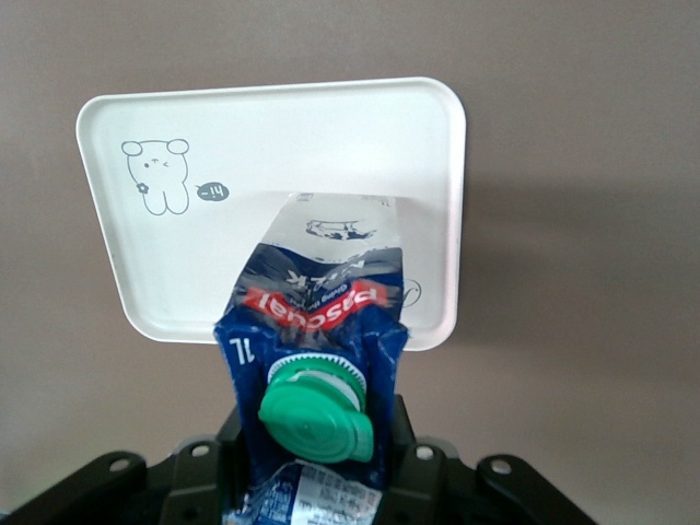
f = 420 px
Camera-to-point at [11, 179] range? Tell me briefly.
Roughly 38 centimeters.
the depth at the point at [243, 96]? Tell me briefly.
Approximately 32 centimeters.
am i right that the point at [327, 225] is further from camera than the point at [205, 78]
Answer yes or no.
no
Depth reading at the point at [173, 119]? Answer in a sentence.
It's about 34 centimeters away.
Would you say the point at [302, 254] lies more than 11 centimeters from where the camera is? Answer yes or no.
yes
